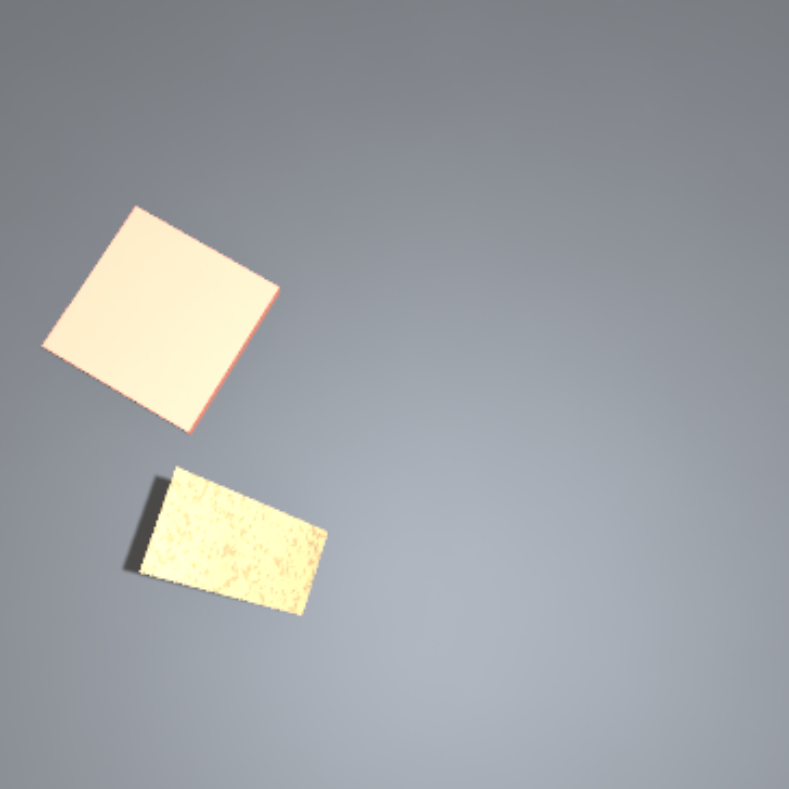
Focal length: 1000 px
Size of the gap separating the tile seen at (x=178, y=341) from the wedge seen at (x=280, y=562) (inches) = 1.3 inches
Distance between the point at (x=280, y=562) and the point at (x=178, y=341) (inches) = 4.8 inches
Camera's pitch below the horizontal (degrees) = 78 deg
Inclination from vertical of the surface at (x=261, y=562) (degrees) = 29 deg
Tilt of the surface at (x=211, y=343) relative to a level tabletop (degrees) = 0 deg
